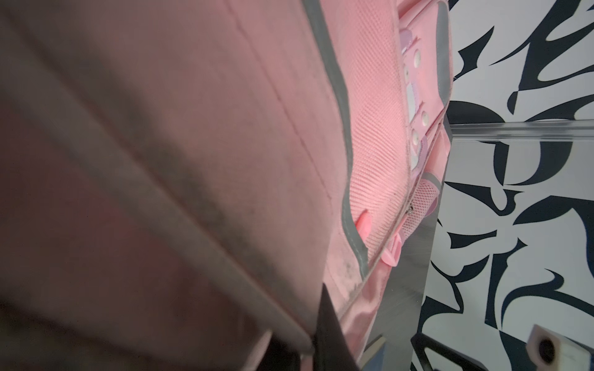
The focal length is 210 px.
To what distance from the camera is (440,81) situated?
21.3 centimetres

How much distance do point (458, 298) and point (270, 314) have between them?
27.95 inches

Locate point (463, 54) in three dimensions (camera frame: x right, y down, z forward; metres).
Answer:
(0.311, -0.224, 0.401)

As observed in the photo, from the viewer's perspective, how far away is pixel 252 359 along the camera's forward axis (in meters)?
0.07

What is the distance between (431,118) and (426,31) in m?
0.08

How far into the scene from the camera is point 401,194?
175 millimetres

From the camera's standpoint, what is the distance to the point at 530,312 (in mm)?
480

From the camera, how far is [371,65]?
0.343 ft

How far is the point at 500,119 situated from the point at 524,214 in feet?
0.78

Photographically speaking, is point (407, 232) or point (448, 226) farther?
point (448, 226)

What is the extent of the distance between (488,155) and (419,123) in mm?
588

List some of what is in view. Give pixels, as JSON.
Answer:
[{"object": "bag", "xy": [225, 128]}]

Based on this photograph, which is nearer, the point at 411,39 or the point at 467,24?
the point at 411,39

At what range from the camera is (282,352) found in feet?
0.19

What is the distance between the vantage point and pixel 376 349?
1.088 ft

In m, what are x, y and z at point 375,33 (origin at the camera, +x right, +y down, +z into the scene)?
(0.036, -0.066, 0.102)

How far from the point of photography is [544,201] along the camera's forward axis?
1.662ft

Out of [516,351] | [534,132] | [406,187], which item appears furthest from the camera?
[534,132]
